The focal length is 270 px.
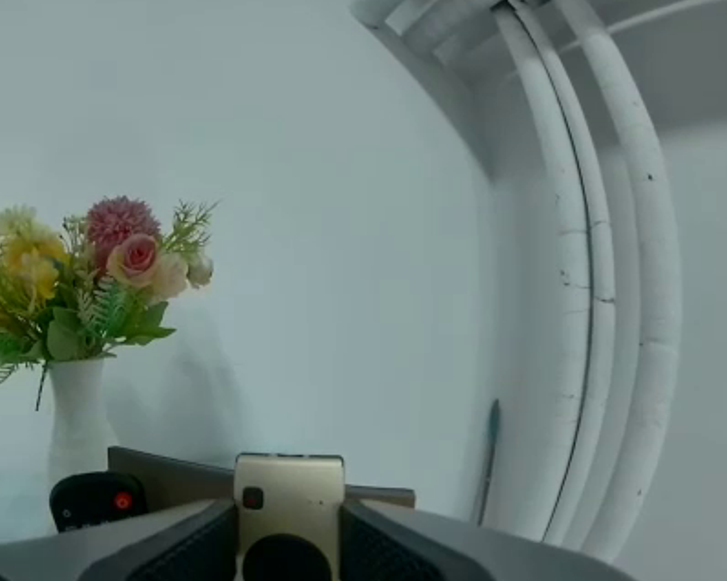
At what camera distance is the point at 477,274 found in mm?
861

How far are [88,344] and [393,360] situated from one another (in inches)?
22.65

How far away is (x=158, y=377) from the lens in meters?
0.345

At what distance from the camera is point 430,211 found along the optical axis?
767 millimetres

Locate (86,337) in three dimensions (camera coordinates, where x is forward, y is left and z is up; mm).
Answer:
(151, 220, -25)

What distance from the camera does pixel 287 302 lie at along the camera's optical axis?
49.9 cm

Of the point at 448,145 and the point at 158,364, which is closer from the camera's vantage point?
the point at 158,364

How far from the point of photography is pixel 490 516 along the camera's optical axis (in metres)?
0.774

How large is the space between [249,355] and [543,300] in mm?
853

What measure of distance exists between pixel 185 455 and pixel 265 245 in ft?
1.334

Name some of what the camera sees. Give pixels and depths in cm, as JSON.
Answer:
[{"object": "pale gold remote control", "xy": [289, 572], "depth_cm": 6.7}]

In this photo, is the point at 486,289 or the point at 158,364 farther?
the point at 486,289

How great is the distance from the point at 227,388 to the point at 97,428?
261mm

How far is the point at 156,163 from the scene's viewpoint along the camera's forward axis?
1.277 ft

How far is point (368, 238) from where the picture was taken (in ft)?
2.064

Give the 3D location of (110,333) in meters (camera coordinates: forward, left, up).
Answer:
(0.160, 0.199, -0.024)

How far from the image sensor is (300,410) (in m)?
0.483

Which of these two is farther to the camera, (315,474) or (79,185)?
(79,185)
